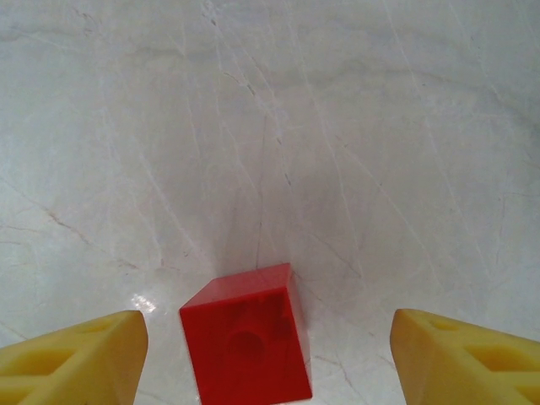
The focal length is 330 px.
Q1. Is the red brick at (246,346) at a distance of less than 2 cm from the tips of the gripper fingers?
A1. yes

